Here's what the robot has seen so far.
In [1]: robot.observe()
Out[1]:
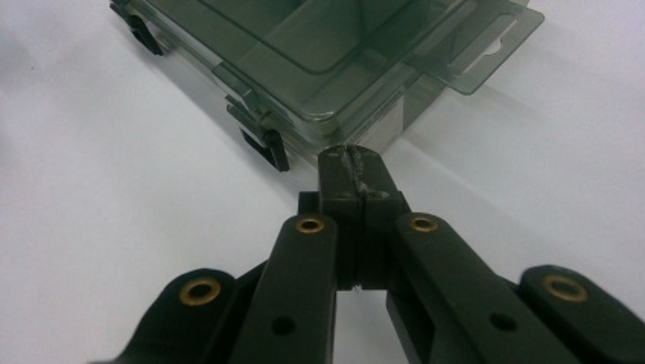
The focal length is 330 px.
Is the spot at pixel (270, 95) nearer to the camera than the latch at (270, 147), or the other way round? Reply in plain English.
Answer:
Measured from the camera, the closer of the latch at (270, 147) and the spot at pixel (270, 95) is the spot at pixel (270, 95).
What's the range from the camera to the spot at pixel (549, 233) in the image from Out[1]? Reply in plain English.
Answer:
The range from the camera to the spot at pixel (549, 233) in the image from Out[1] is 112 mm.
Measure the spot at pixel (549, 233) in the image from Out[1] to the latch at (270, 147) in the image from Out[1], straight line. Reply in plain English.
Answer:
The distance from the spot at pixel (549, 233) in the image from Out[1] to the latch at (270, 147) in the image from Out[1] is 103 mm.
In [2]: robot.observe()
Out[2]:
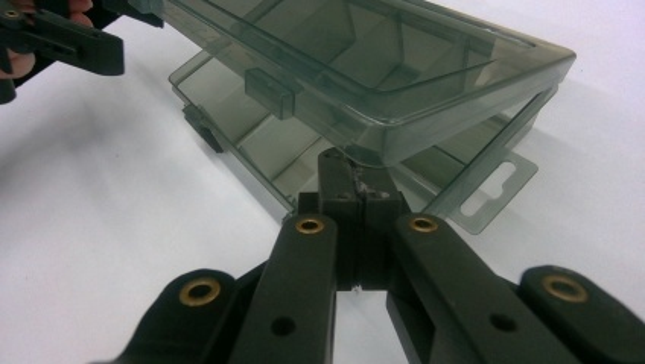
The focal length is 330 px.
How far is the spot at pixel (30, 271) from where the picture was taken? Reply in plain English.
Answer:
From the viewpoint of this photo, the spot at pixel (30, 271) is 232 mm away.
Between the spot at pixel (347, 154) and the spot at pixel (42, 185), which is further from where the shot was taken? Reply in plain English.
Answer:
Out of the spot at pixel (42, 185) and the spot at pixel (347, 154), the one further from the camera is the spot at pixel (42, 185).
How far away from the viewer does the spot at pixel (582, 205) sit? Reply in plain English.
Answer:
The spot at pixel (582, 205) appears at a camera distance of 159 mm.
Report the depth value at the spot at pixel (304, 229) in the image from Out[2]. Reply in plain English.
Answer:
From the lens, the spot at pixel (304, 229) in the image from Out[2] is about 77 mm away.
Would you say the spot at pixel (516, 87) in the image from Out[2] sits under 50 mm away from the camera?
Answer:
nope
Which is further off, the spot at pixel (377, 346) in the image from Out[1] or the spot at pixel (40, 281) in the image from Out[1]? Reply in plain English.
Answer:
Of the spot at pixel (377, 346) in the image from Out[1] and the spot at pixel (40, 281) in the image from Out[1], the one sitting further away is the spot at pixel (40, 281) in the image from Out[1].
